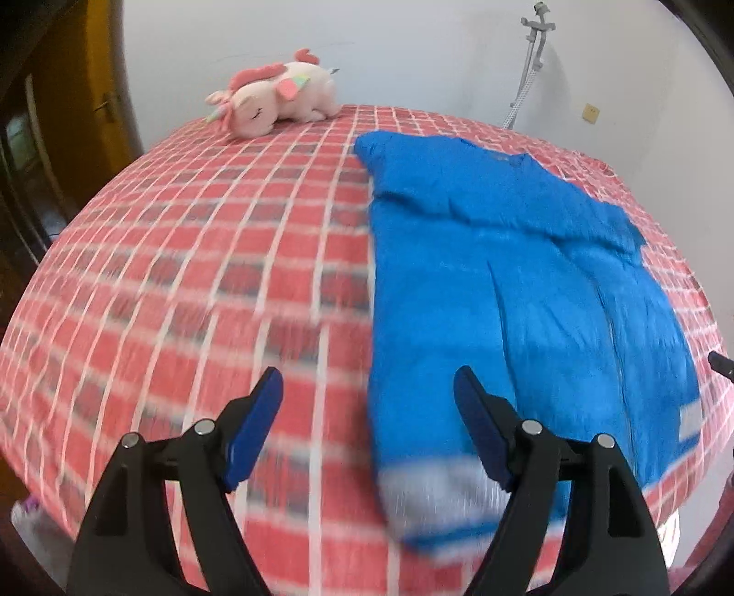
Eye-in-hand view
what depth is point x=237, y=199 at 312 millimetres
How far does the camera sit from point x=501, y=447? 67 millimetres
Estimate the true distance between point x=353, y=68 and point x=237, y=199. 970 millimetres
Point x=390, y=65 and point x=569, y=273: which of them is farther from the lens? Point x=390, y=65
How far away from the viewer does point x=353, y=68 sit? 842 millimetres
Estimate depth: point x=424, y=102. 947 millimetres
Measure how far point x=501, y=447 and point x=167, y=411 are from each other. 208 millimetres
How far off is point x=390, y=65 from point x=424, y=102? 220 millimetres
